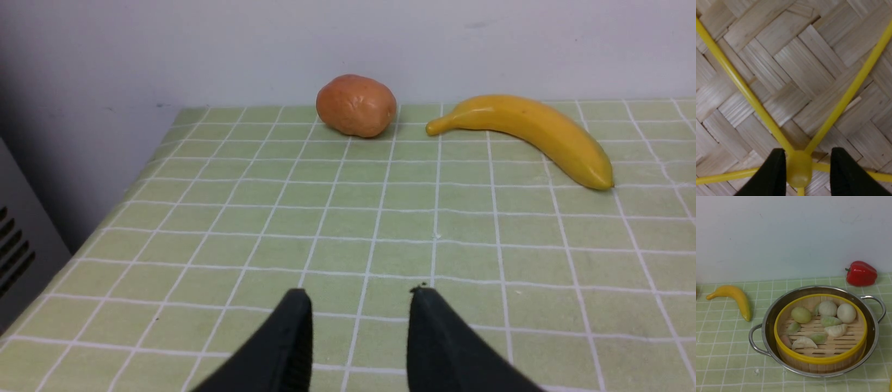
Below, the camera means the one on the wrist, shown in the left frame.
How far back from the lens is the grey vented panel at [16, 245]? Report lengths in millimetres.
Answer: 567
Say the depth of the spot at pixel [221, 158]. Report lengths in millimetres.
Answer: 504
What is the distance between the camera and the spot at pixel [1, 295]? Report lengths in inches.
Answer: 21.3
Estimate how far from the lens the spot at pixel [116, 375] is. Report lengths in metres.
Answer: 0.302
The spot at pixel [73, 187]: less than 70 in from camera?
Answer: Yes.
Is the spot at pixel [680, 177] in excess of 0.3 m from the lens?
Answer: Yes.
